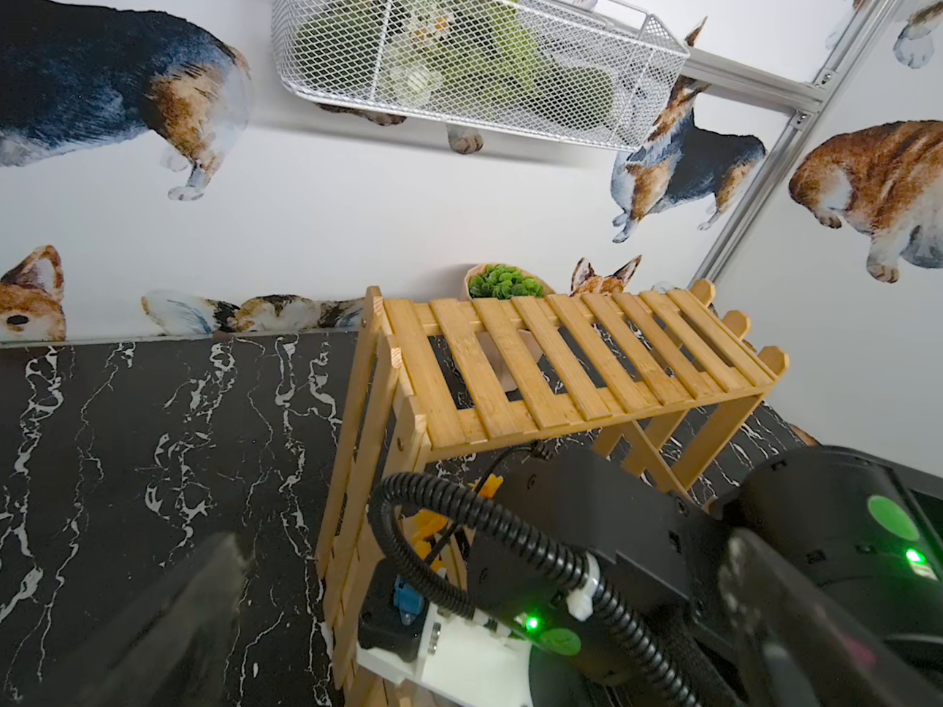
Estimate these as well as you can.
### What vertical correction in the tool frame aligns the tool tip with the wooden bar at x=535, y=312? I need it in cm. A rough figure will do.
down by 8 centimetres

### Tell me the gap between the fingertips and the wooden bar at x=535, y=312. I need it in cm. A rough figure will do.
24 centimetres

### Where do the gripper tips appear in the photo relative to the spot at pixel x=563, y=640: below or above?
above

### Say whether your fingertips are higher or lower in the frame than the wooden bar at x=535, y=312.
lower

